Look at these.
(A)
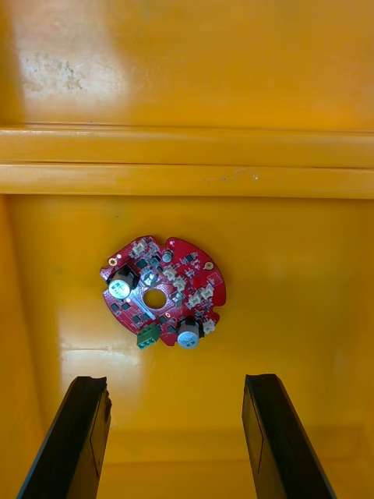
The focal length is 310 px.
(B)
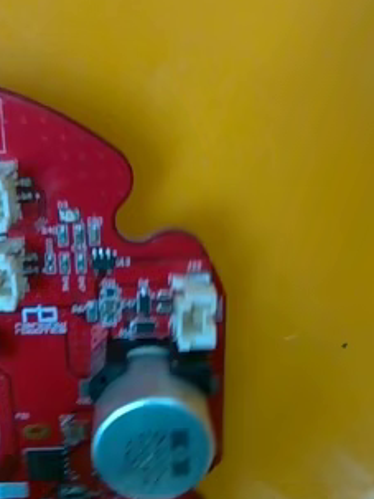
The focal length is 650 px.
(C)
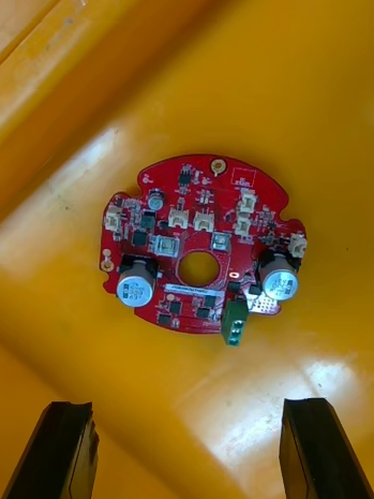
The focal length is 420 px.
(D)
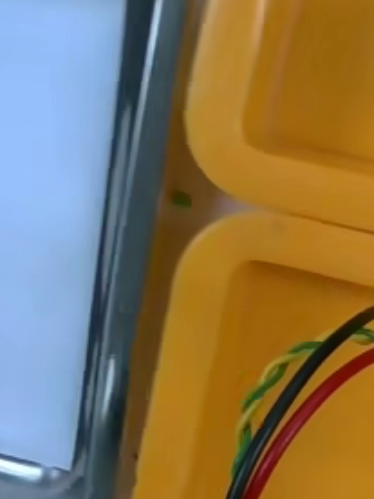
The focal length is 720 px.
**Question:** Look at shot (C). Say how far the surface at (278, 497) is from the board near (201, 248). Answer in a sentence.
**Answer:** The distance is about 16.2 cm.

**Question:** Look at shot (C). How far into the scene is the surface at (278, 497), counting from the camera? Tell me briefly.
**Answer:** 25.2 cm or so.

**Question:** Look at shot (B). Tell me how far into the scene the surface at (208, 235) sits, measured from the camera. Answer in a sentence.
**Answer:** I'd estimate 10.4 cm.

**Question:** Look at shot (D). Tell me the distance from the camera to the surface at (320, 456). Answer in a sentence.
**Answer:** It's 28.7 cm away.

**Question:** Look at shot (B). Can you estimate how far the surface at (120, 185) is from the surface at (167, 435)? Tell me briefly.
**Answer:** Best guess: 3.5 cm.

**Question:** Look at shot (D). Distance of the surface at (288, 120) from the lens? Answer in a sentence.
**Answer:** The depth is 27.1 cm.

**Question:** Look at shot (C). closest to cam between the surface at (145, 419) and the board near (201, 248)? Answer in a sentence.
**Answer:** The nearer one is the board near (201, 248).

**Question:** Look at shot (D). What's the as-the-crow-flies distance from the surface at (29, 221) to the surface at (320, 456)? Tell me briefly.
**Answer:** approx 15.2 cm

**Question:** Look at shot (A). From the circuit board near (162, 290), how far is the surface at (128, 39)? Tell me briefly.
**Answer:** approx 16.5 cm

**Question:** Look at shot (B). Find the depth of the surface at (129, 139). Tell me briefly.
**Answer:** 10.0 cm from the camera.

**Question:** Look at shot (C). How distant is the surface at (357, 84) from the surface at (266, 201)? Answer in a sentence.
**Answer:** My estimate is 6.5 cm.

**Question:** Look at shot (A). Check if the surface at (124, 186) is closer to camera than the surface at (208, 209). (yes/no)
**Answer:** Yes

